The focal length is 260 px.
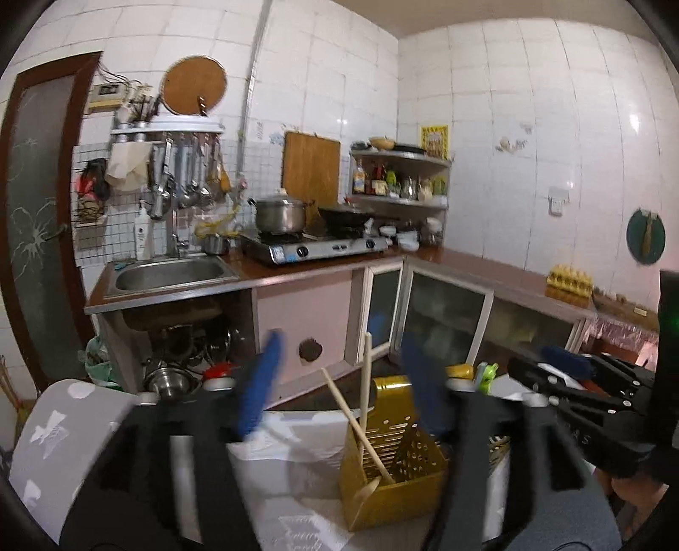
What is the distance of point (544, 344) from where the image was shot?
3.115 ft

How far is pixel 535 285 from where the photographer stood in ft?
3.60

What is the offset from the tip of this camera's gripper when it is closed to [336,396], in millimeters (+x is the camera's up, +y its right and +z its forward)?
(-71, -2, 71)

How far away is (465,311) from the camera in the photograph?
1.26 m

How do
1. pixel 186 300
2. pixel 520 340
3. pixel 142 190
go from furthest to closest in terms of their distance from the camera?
pixel 520 340 > pixel 142 190 > pixel 186 300

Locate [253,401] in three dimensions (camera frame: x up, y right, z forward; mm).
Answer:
(-50, -32, 87)

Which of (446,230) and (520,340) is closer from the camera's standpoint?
(520,340)

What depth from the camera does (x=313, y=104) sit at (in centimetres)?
146.8

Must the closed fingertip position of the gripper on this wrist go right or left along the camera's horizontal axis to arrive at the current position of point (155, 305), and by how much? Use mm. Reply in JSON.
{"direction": "left", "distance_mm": 640}

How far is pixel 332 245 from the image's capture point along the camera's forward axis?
1.21 m

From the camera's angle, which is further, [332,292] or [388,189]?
[388,189]

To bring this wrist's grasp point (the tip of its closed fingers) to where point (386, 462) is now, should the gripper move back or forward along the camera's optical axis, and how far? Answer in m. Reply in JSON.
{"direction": "forward", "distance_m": 0.108}

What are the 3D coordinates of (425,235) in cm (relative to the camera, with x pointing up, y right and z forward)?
(25.7, 63.3, 184.6)

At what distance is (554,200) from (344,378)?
1.71m

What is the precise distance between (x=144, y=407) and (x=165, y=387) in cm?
115.6

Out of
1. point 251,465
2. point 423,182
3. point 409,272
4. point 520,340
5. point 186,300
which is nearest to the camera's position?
point 251,465

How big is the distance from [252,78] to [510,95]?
1.70 m

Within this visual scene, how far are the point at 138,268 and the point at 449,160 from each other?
204.9cm

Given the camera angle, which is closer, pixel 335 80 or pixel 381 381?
pixel 381 381

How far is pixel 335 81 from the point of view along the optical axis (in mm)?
1515

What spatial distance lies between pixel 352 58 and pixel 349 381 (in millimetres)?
2267

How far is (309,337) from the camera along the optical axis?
1.23 metres

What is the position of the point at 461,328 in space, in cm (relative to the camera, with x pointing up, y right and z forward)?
(-31.8, 66.0, 128.9)

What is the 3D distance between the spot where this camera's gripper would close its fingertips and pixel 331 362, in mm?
1374

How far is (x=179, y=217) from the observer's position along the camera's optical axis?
1.11 metres

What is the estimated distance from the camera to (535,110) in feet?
3.72

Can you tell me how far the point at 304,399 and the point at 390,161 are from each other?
1648mm
